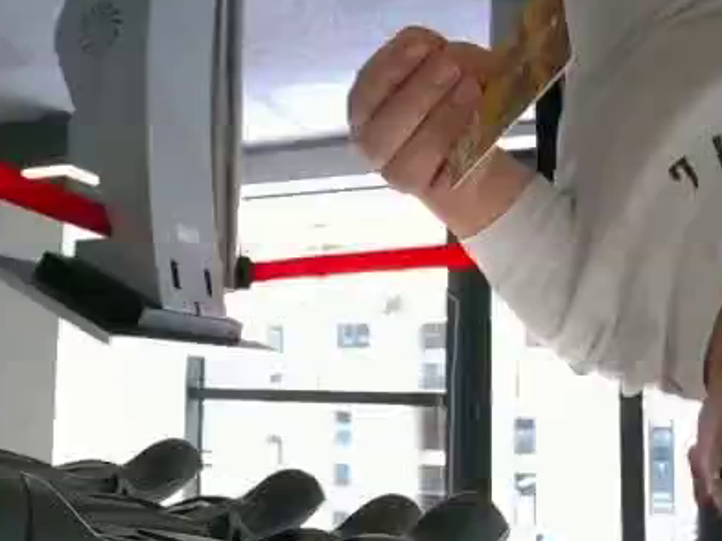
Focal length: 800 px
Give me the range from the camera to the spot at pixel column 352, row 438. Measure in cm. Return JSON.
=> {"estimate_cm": 342.7}
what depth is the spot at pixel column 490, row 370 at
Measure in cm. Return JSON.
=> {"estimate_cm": 319.7}
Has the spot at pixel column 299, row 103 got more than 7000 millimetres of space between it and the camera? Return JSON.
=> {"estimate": false}
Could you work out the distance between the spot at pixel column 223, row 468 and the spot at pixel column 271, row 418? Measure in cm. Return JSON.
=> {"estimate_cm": 33.6}
